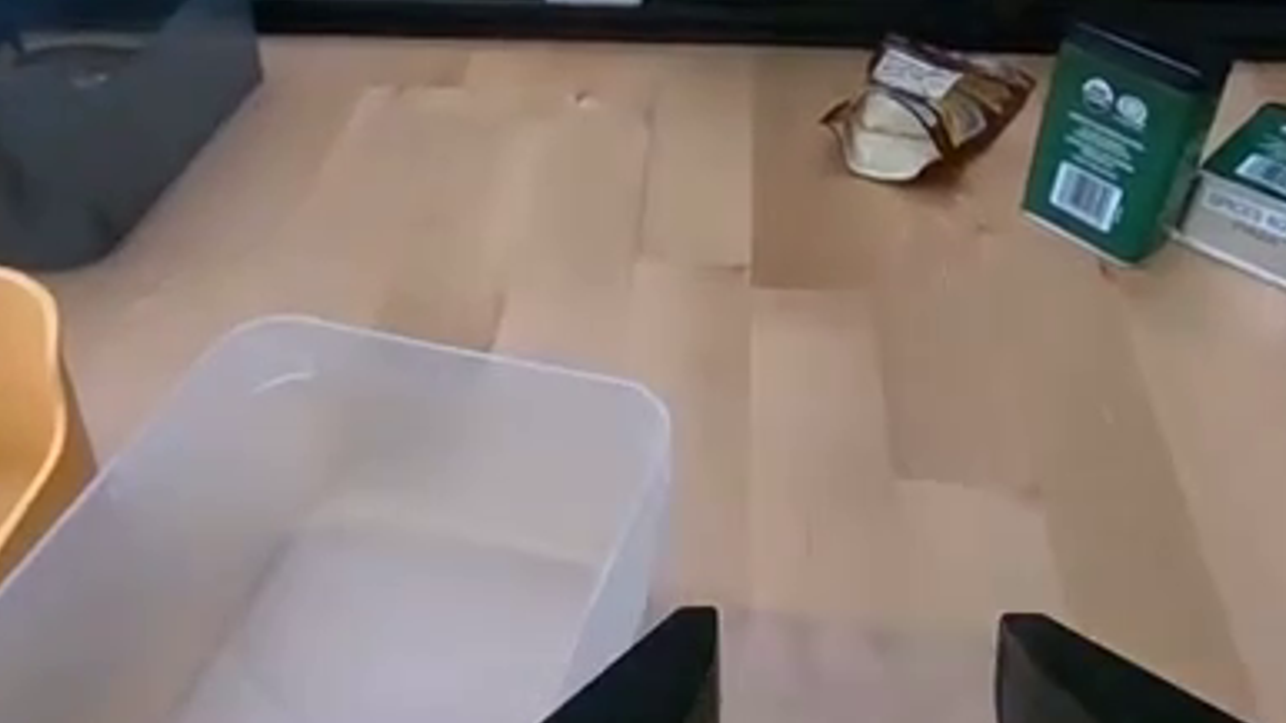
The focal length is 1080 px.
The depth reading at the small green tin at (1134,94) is 0.403 m.
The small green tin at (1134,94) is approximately 0.061 m in width.
